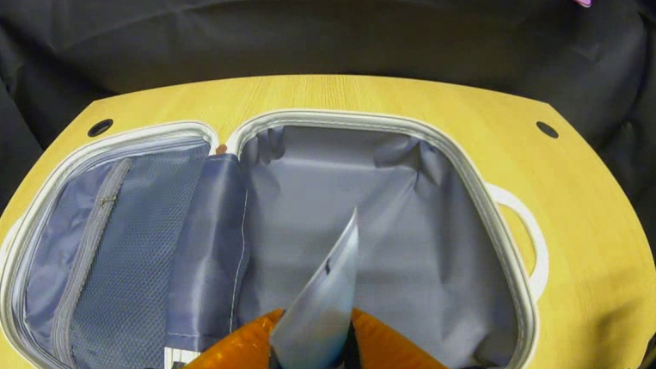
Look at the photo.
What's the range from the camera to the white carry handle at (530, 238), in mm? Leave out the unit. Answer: 228
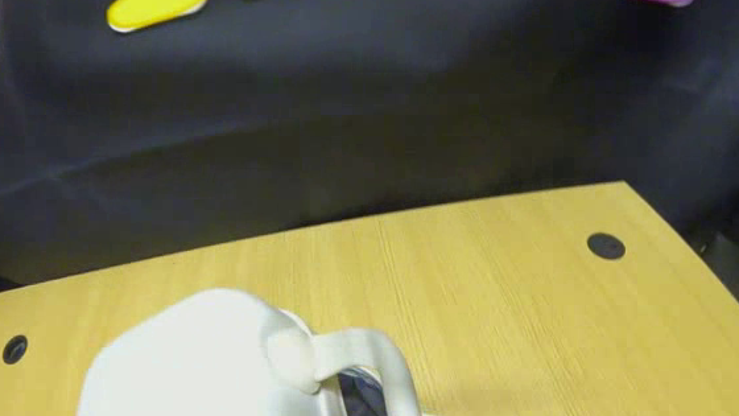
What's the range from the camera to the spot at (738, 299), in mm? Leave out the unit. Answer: 560
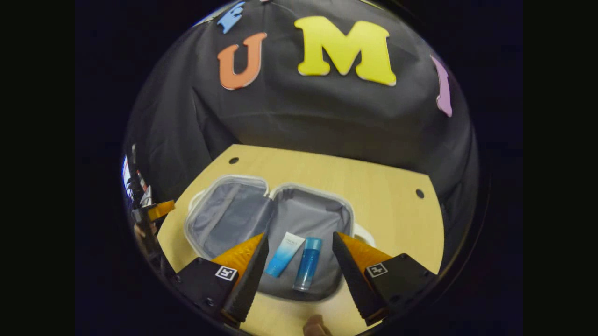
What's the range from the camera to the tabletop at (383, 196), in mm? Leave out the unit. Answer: 457
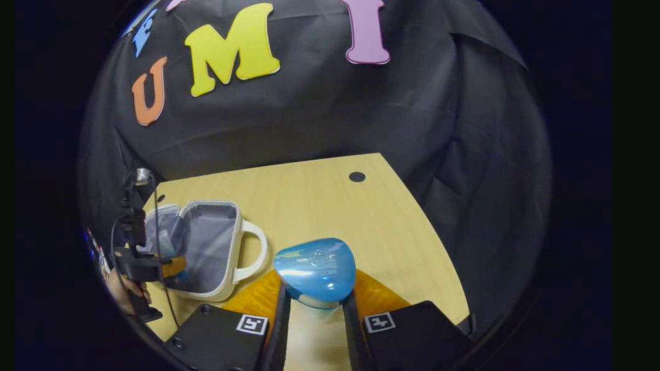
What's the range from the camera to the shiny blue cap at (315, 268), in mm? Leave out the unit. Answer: 104
